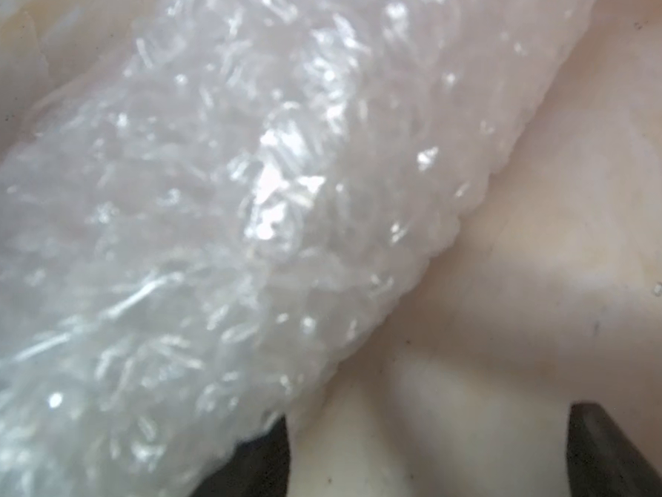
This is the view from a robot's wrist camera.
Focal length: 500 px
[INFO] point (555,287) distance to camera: 10.8 cm
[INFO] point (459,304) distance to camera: 11.9 cm
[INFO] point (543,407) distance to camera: 10.6 cm
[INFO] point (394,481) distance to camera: 12.2 cm
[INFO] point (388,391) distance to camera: 12.7 cm
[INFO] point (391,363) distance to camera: 12.7 cm
